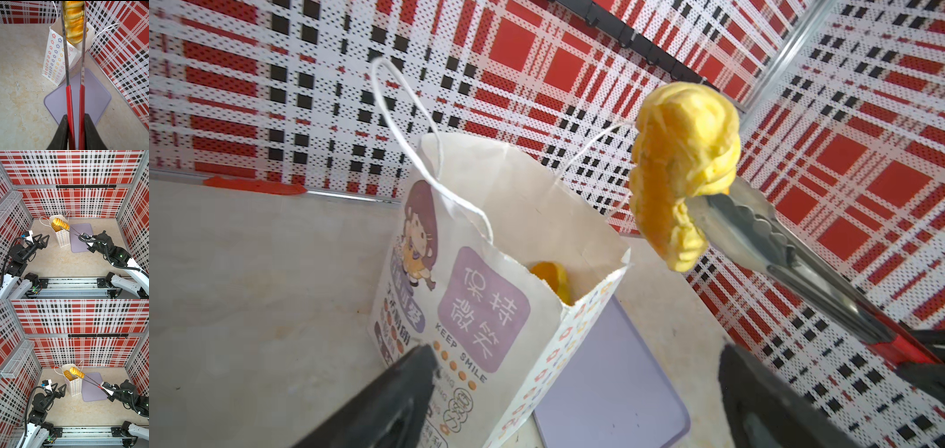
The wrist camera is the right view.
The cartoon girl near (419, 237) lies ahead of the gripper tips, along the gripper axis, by 16.1 centimeters.
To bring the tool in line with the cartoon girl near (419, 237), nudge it left.
